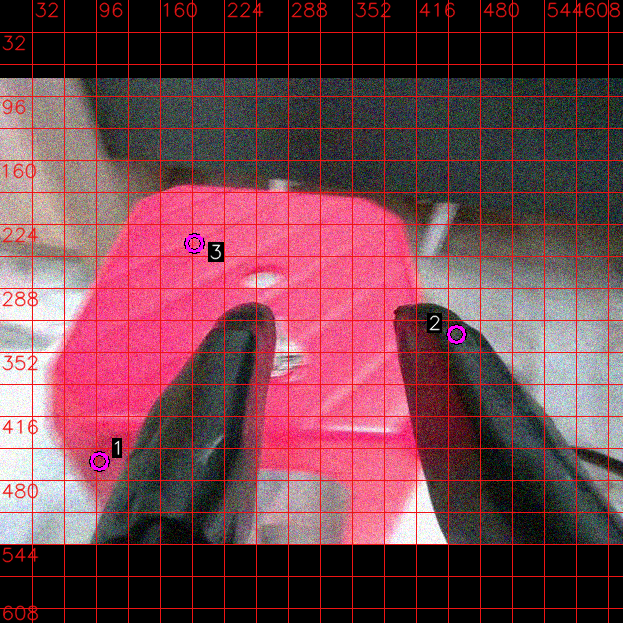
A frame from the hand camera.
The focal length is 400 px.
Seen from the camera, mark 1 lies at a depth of 24.9cm.
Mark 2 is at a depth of 7.2cm.
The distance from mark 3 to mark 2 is 31.2cm.
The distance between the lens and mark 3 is 35.0cm.
